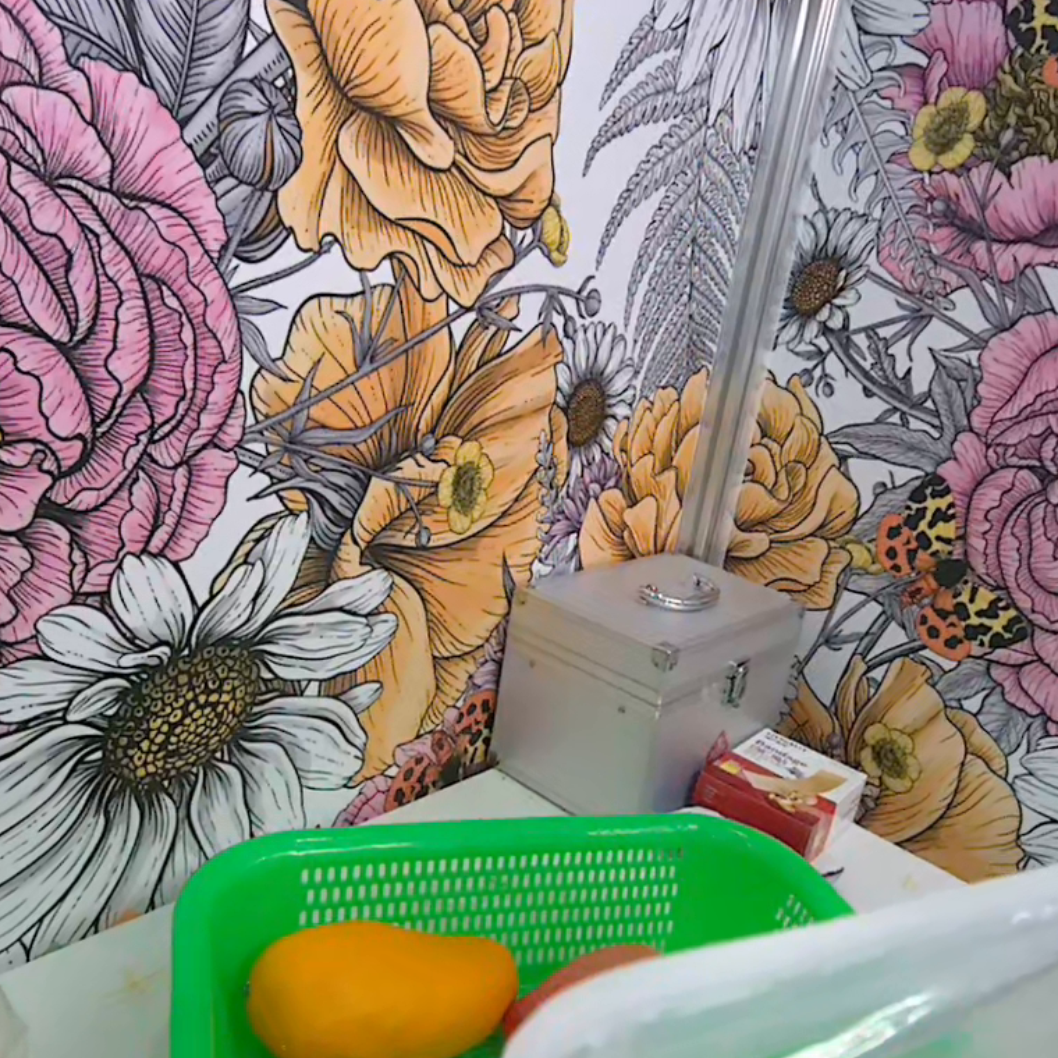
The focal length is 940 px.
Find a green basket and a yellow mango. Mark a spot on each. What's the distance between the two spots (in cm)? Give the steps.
Green basket: at (558, 890), depth: about 58.4 cm
Yellow mango: at (364, 994), depth: about 48.3 cm
Difference across the image: about 10.5 cm
Depth difference = 58.4 - 48.3 = 10.1 cm
Straight-line distance = sqrt(difference across the image^2 + depth difference^2) = sqrt(10.5^2 + 10.1^2) = 14.6 cm
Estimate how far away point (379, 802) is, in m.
0.760
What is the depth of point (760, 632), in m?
0.844
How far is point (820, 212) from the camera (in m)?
0.860
